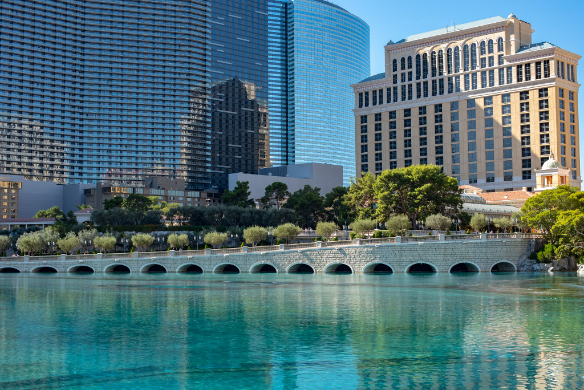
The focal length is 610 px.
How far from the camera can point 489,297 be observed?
51.9 metres

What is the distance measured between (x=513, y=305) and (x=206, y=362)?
2756cm

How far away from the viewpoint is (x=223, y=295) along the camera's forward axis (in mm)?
58062

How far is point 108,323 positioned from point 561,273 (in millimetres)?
60687

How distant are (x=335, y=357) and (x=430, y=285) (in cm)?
3730

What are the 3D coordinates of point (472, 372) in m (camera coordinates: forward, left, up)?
(25.50, -7.56, -7.41)

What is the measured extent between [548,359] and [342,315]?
17.2m

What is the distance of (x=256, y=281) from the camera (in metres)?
75.8

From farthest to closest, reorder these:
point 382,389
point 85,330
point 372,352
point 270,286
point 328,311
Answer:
point 270,286
point 328,311
point 85,330
point 372,352
point 382,389

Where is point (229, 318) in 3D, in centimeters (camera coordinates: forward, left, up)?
(4234, 434, -858)

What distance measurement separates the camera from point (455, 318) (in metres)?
40.4

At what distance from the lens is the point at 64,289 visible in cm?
6812

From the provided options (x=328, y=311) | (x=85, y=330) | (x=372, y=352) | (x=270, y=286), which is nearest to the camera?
(x=372, y=352)

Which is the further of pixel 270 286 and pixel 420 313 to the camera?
pixel 270 286

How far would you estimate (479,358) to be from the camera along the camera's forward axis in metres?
28.0

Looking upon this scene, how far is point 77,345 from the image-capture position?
32469 millimetres

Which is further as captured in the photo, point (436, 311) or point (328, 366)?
point (436, 311)

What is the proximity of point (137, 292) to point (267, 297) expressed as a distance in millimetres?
15449

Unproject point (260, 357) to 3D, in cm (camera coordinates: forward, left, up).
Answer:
(2917, 149, -780)

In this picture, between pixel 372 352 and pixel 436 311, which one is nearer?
pixel 372 352

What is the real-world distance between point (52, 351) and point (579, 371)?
24795mm

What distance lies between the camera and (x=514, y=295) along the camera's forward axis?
5272 centimetres

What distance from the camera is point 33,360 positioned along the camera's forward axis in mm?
28906
